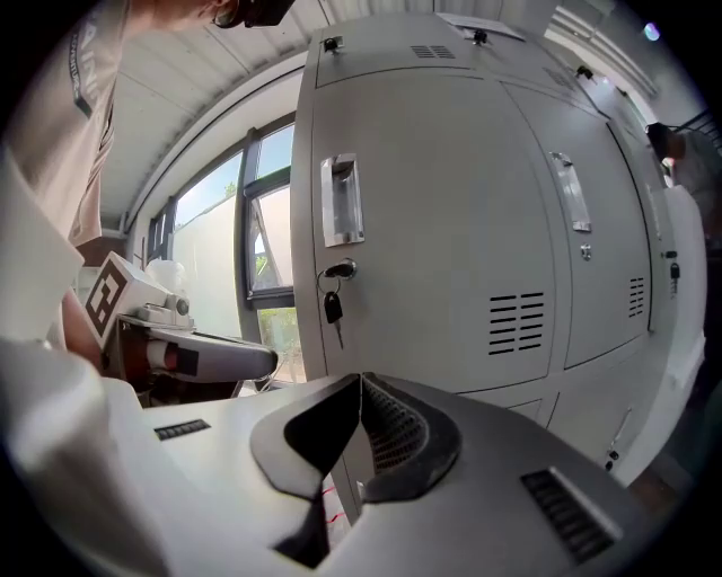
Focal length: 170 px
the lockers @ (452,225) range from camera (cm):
14.7
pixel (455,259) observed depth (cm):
14.9
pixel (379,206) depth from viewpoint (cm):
16.2
